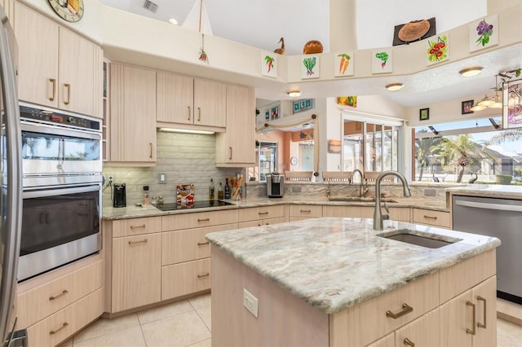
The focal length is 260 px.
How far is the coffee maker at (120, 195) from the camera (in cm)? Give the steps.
Opposite edges: (119, 183), (119, 207)
Real size ≈ 24.8 cm
Apparent size = 207 - 183 = 24 px
Depth = focal length · real size / apparent size = 260 · 24.8 / 24 = 268.7 cm
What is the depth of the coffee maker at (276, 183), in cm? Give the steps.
Opposite edges: (275, 172), (275, 198)
Real size ≈ 34.5 cm
Apparent size = 198 - 172 = 26 px
Depth = focal length · real size / apparent size = 260 · 34.5 / 26 = 345.0 cm
